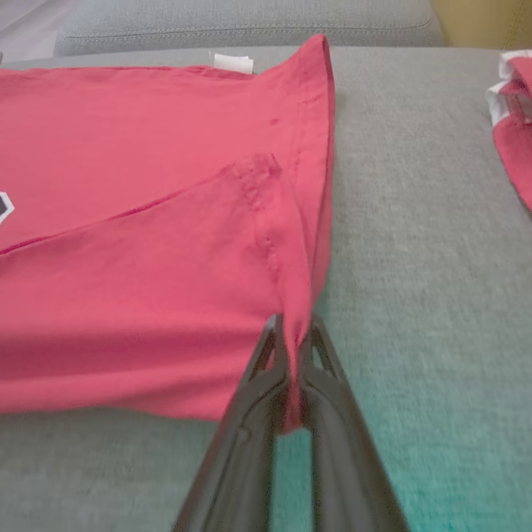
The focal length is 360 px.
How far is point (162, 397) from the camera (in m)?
0.11
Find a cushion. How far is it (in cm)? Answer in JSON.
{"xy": [109, 24], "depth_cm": 46.4}
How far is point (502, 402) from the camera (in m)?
0.11
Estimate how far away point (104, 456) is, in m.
0.11
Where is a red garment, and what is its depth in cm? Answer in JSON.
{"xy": [126, 239], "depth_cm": 13.6}
